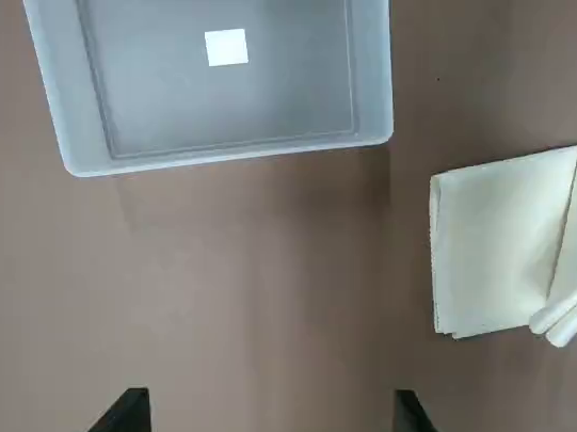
Input: Should the jaws be shifted right to match up with the small white label?
A: No
B: Yes
Output: A
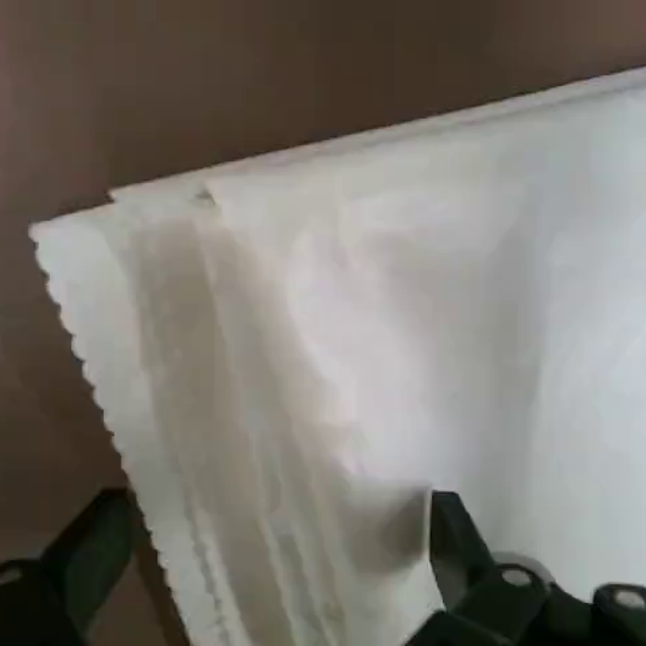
Input: Should the jaws be shifted right to match up with the cloth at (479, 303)?
A: Yes
B: No
Output: A
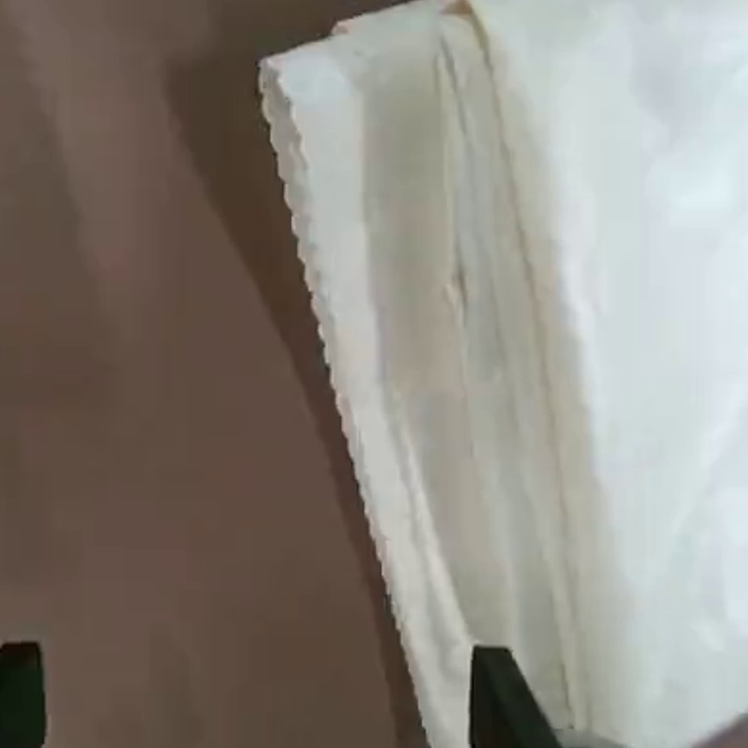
Input: Should the jaws be shifted right to match up with the cloth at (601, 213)?
A: Yes
B: No
Output: A
